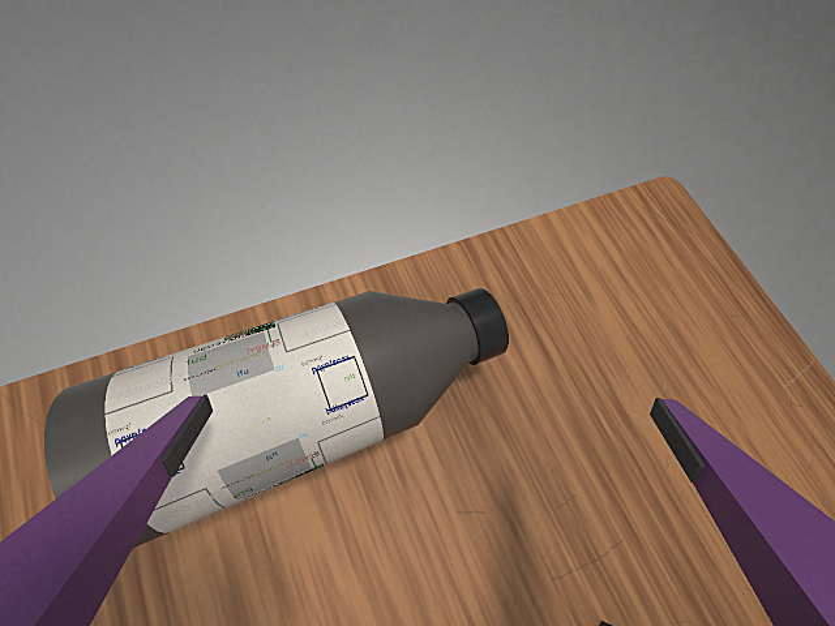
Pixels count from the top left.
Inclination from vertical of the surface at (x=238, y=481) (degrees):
32 degrees
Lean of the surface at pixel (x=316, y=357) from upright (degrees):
87 degrees
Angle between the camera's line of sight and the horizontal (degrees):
65 degrees
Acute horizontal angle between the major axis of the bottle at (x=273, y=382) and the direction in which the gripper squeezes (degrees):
24 degrees
